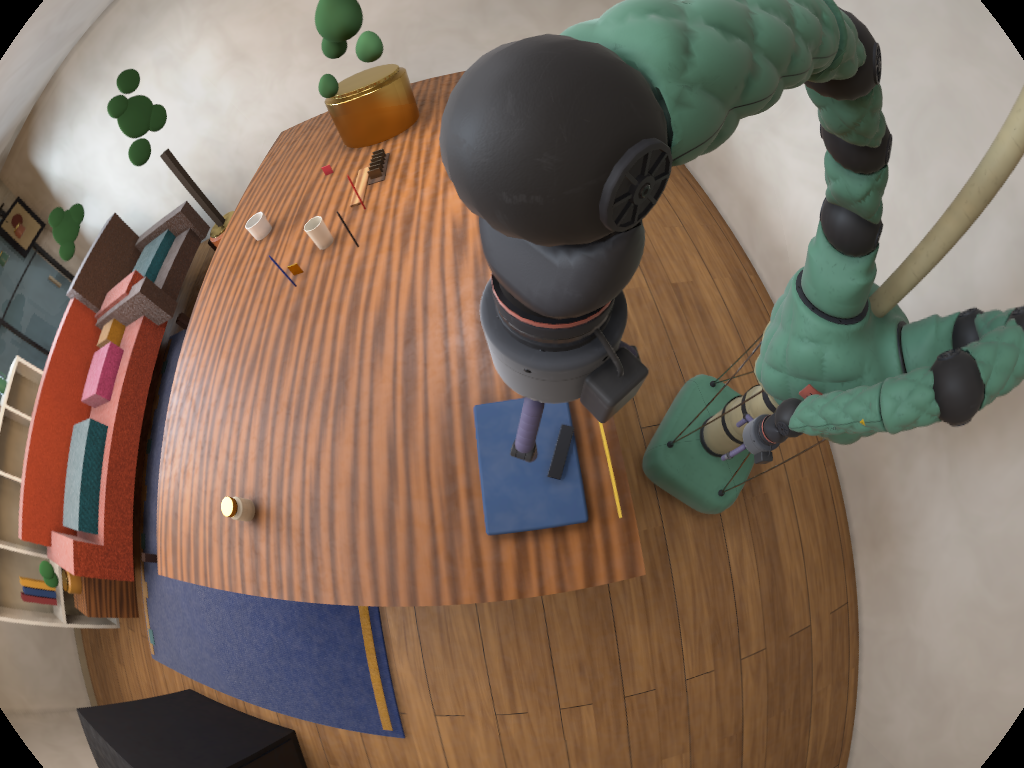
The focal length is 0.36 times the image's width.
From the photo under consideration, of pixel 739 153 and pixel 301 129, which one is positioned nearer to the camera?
pixel 739 153

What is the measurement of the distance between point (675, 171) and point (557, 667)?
315.9 cm

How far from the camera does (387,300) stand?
3.386 feet

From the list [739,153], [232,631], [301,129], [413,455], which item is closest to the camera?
[413,455]

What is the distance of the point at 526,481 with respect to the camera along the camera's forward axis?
762mm

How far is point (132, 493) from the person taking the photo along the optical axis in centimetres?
144.0

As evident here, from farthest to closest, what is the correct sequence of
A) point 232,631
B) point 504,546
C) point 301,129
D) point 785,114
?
point 301,129
point 232,631
point 785,114
point 504,546

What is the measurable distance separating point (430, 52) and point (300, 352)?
2.417m

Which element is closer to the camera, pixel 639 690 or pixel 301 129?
pixel 639 690

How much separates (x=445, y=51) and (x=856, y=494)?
12.178 ft

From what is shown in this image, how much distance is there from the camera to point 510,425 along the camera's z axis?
2.672 feet

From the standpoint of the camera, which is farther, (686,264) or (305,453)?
(686,264)

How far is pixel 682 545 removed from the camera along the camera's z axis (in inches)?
52.85

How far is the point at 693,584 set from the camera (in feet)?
4.158

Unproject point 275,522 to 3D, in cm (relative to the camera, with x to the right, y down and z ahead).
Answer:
(-64.4, 37.7, 80.0)

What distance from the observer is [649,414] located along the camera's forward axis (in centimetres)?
158.5

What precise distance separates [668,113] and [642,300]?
188.9 cm

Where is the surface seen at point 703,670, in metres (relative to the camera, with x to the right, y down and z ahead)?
(0.839, 1.255, 1.095)

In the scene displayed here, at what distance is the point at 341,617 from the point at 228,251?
1818 mm

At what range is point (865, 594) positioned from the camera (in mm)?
991

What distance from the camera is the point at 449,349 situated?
0.941 m

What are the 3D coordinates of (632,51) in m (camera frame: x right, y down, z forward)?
(0.039, -0.107, 0.078)

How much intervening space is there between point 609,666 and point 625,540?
97.4 cm
